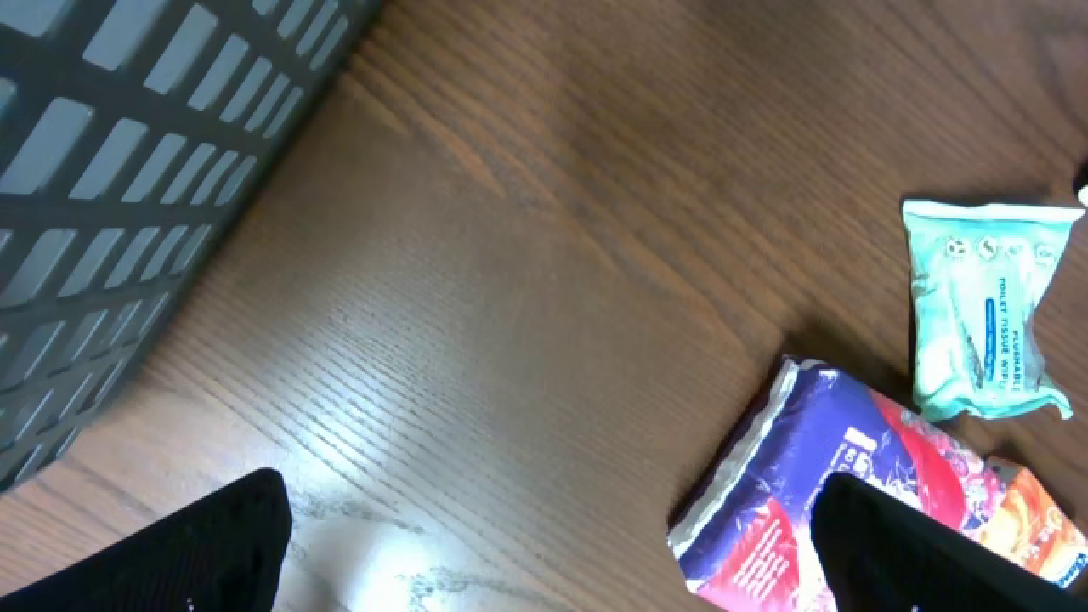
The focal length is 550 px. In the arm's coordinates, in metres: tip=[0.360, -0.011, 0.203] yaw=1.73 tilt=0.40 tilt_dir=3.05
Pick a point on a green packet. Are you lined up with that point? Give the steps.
Green packet: pixel (988, 249)
Spot straight below the gripper: (506, 341)
Gap right in the picture ~ 0.255 m
Gap up in the picture ~ 0.054 m
Picture right, in the arm's axes = (cos(yaw), sin(yaw)) = (cos(1.73), sin(1.73)) = (-0.159, 0.987)
Picture up, in the arm's axes = (-sin(yaw), cos(yaw)) = (-0.987, -0.159)
Move = gap right * picture right + gap up * picture up = 0.255 * (-0.159, 0.987) + 0.054 * (-0.987, -0.159) = (-0.094, 0.243) m
New position = tip + move = (0.360, -0.011) + (-0.094, 0.243) = (0.266, 0.232) m
Length of the move = sqrt((-0.094)**2 + 0.243**2) = 0.261 m
Lined up (within 0.02 m)? 0.261 >= 0.02, so no
